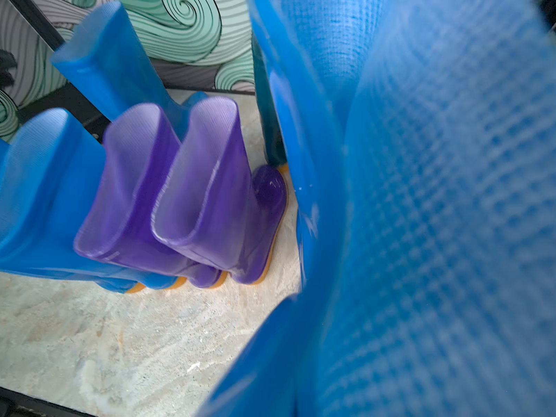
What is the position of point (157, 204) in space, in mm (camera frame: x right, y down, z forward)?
(-97, -3, 198)

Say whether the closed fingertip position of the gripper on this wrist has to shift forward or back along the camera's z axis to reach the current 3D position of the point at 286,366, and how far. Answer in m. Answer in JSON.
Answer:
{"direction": "back", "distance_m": 0.022}

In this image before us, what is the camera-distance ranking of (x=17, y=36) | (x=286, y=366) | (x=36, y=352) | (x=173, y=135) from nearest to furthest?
(x=286, y=366)
(x=173, y=135)
(x=36, y=352)
(x=17, y=36)

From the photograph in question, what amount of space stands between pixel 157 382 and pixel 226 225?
305 millimetres

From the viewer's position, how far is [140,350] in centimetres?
40.4

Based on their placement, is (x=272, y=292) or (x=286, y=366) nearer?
(x=286, y=366)

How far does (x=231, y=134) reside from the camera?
0.235 m

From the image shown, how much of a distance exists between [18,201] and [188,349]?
0.964 feet

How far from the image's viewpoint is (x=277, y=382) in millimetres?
68

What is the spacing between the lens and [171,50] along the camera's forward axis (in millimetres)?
704

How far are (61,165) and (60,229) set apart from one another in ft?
0.195

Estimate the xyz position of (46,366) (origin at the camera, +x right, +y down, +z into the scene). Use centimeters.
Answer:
(-37.4, 23.9, 41.0)

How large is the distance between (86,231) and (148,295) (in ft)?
0.943

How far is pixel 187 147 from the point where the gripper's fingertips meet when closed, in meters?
0.195

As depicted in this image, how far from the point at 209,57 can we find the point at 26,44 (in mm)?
491

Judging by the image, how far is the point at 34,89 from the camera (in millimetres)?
718

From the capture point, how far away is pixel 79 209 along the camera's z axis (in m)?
0.256

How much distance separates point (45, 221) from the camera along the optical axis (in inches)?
8.98

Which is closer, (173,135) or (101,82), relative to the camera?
(173,135)

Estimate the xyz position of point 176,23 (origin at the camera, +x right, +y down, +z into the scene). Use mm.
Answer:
(-269, -460, 639)

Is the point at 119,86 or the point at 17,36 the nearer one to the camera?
the point at 119,86

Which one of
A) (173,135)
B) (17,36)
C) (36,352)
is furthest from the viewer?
(17,36)

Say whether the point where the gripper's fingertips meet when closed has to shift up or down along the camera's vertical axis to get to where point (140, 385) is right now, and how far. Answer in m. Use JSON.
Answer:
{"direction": "down", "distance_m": 0.207}

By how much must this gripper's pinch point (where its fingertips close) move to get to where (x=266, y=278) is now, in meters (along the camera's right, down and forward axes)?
(-0.027, 0.070, 0.341)

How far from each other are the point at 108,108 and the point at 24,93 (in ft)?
1.708

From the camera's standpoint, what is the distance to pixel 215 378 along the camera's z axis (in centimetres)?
37.4

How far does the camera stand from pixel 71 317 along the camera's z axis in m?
0.441
